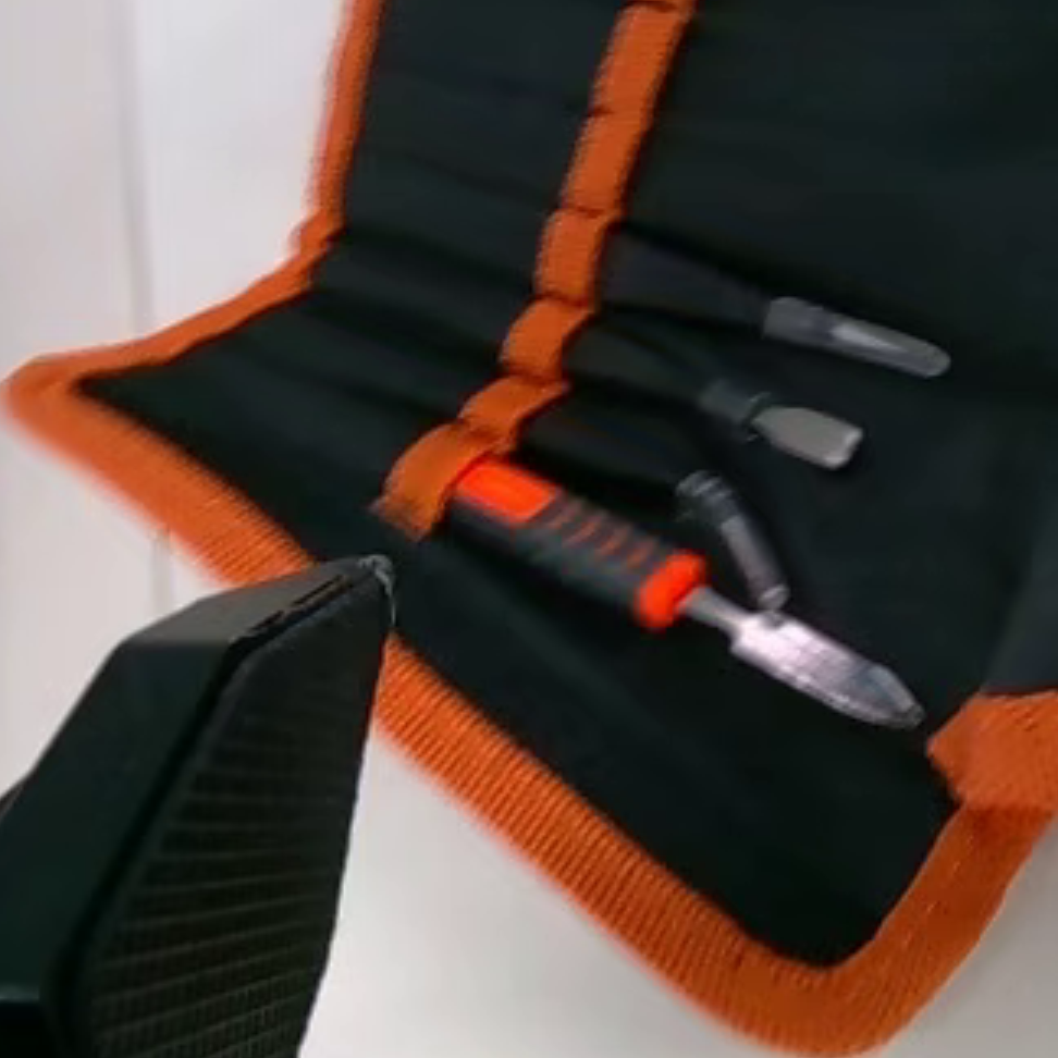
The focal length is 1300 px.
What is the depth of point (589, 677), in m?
0.180
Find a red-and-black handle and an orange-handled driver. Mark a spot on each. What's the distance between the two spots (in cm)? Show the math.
Red-and-black handle: pixel (599, 553), depth ≈ 18.1 cm
Orange-handled driver: pixel (527, 517), depth ≈ 18.8 cm
Difference in the image plane ≈ 1.2 cm
Depth difference = 18.8 - 18.1 = 0.7 cm
Distance = √(difference in the image plane² + depth difference²) = √(1.2² + 0.7²) = 1.4 cm
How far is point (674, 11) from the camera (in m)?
0.207
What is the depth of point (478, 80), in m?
0.227
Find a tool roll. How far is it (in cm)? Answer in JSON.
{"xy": [824, 47], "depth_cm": 19.2}
